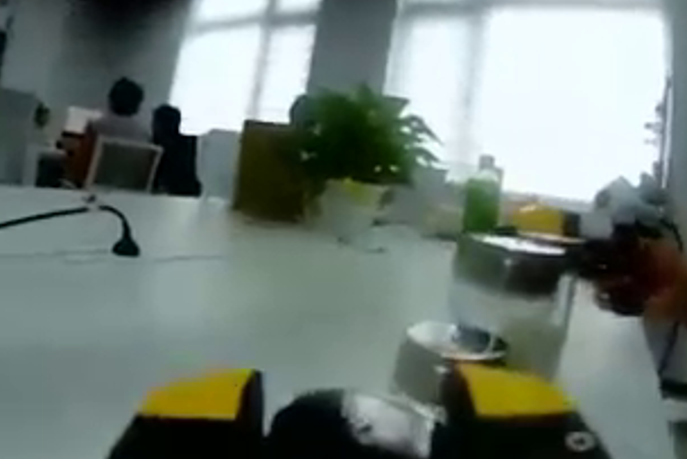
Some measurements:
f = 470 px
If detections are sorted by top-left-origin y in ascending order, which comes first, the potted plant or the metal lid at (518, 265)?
the potted plant

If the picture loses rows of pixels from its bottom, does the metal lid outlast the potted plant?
no

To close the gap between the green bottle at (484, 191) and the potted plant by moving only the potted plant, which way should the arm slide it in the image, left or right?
right

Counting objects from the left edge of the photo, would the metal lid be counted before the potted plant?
no

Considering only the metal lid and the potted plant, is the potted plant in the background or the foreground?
the background

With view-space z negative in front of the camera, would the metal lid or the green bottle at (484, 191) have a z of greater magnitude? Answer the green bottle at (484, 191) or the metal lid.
the green bottle

